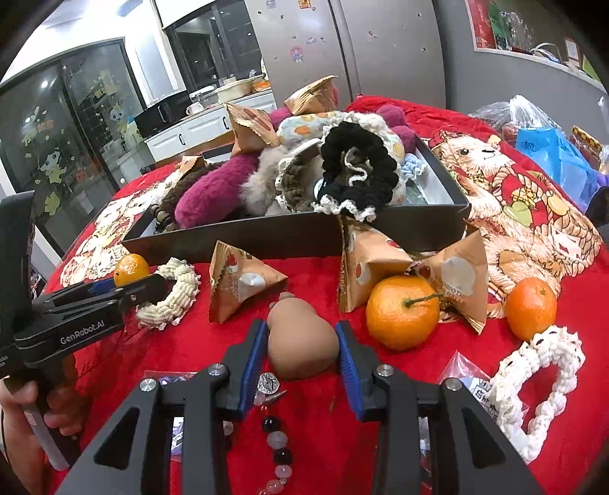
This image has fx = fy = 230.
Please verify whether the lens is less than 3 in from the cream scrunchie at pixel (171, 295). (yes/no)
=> no
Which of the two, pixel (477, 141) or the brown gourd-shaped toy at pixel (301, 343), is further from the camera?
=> pixel (477, 141)
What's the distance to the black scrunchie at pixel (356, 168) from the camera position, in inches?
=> about 5.1 in
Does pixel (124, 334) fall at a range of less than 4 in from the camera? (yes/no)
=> no
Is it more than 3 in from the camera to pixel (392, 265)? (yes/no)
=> yes
